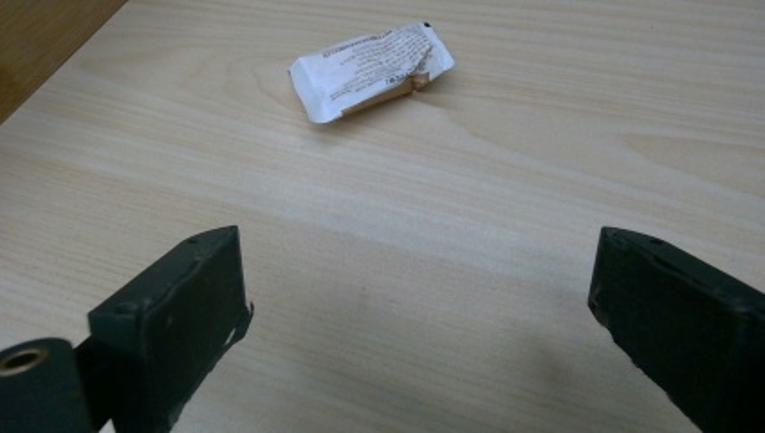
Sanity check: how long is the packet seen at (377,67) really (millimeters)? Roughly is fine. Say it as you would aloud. sixty-two millimetres
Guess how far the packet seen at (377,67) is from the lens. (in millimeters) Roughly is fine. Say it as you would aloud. one hundred sixty millimetres
